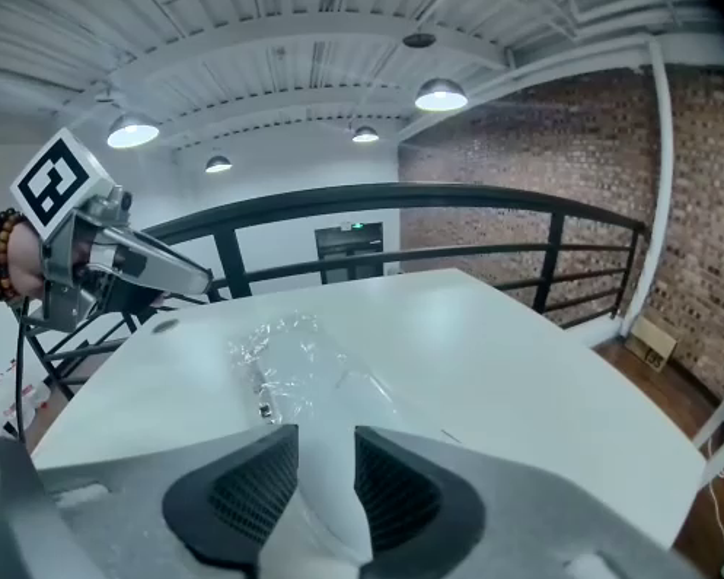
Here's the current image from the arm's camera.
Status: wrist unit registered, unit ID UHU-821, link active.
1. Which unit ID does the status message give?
The unit ID given is UHU-821.
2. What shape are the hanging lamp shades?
The lamp shades are dome-shaped.
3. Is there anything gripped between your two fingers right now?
Nothing clearly gripped
4. The spot at pixel <169, 430> and the spot at pixel <506, 172>: which is further from the camera?
The spot at pixel <506, 172> is farther.
5. what is distance of the crinkled bag seen at <293, 356> to the camera
It's about 0.3m away.
6. Give the depth of the spot at pixel <293, 334> relative to the camera.
The spot at pixel <293, 334> sits about 0.3m away.
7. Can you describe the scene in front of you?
A white table with clear crinkled plastic lying on it stands beside a dark metal railing. A person's hand holds another gripper device with a black-and-white marker on the left. Beyond the railing are white walls, a brick wall and several hanging lamps.
8. the depth at the spot at pixel <517, 273>?
It's roughly 2.9m from the lens.
